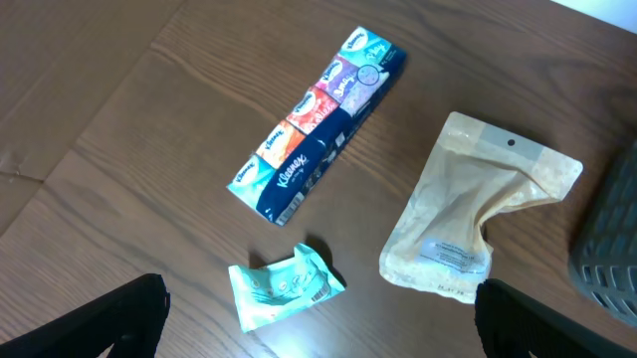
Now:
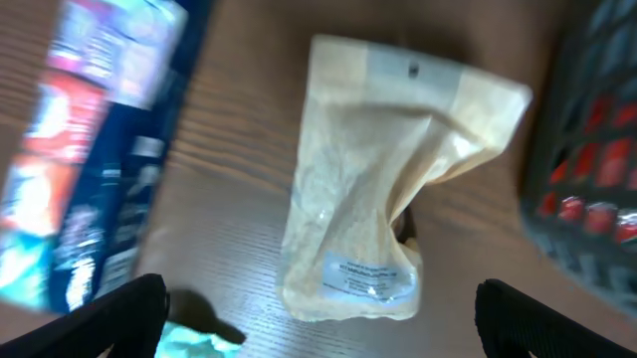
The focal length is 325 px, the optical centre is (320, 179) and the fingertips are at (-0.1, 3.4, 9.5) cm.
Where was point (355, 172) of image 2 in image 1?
[458, 192]
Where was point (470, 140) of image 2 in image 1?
[541, 189]
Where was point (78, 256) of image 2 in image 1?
[289, 181]
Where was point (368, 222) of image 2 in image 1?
[463, 220]
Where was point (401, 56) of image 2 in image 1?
[505, 133]
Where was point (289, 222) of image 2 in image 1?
[403, 214]
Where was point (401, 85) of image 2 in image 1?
[500, 150]
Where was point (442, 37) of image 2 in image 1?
[532, 133]
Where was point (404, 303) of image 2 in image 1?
[475, 281]
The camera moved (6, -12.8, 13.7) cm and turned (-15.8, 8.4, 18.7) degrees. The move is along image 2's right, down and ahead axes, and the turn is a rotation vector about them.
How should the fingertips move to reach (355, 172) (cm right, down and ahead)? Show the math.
In image 1: (458, 192)
Lens distortion: small
Without the rotation = (458, 192) rotated by (15.8, -8.4, -18.7) degrees = (392, 66)
Disparity in y = 66 − 172 = -106 px
Pixels from centre = 66 − 179 = -113 px
Depth = (focal length × move down − pixels from centre × move ahead) / disparity = (325 × (-12.8) − (-113) × 13.7) / (-106) = (-4160 − (-1548.1)) / (-106) = -2611.9 / (-106) = 24.6 cm
Right of the camera = (x − centre x) × depth / focal length = (355 − 320) × 24.6 / 325 = 2.6 cm
Down from the camera = (y − centre y) × depth / focal length = (172 − 179) × 24.6 / 325 = -0.5 cm
Offset = (right, down, depth) − fingertips = (2.6, -0.5, 24.6) − (-0.1, 3.4, 9.5) = (2.7, -3.9, 15.1) cm
Would the fingertips close on that exact spot? no
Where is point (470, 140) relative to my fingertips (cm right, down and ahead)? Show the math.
In image 1: (541, 189)
Lens distortion: small
Without the rotation = (541, 189) rotated by (15.8, -8.4, -18.7) degrees = (466, 39)
Disparity in y = 39 − 140 = -101 px
Pixels from centre = 39 − 179 = -140 px
Depth = (focal length × move down − pixels from centre × move ahead) / disparity = (325 × (-12.8) − (-140) × 13.7) / (-101) = (-4160 − (-1918)) / (-101) = -2242 / (-101) = 22.2 cm
Right of the camera = (x − centre x) × depth / focal length = (470 − 320) × 22.2 / 325 = 10.2 cm
Down from the camera = (y − centre y) × depth / focal length = (140 − 179) × 22.2 / 325 = -2.7 cm
Offset = (right, down, depth) − fingertips = (10.2, -2.7, 22.2) − (-0.1, 3.4, 9.5) = (10.3, -6.1, 12.7) cm
Would the fingertips close on that exact spot? no
